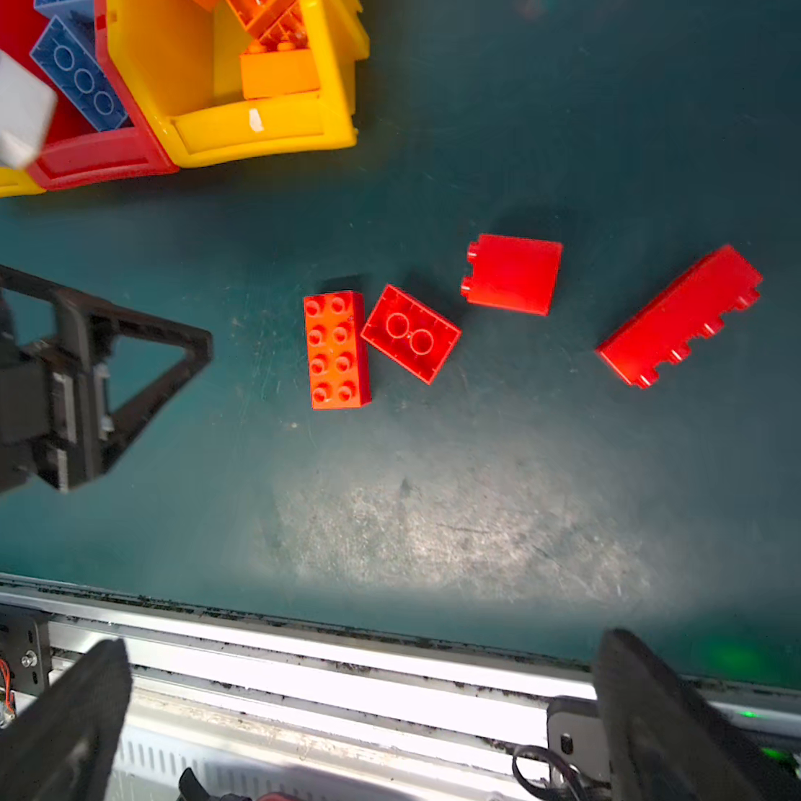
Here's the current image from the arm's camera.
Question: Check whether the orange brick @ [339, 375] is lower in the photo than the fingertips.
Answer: no

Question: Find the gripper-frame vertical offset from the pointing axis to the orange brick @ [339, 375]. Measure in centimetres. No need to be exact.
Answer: 3 cm down

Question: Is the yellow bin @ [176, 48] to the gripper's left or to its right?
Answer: left

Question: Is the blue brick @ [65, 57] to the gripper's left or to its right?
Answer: left

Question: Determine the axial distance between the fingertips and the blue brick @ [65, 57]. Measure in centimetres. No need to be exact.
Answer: 31 cm

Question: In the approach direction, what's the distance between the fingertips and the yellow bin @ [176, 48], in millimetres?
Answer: 281 mm

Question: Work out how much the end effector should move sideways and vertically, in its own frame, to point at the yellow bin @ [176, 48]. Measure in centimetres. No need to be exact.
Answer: 10 cm left, 13 cm up

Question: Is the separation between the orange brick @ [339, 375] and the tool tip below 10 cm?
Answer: no

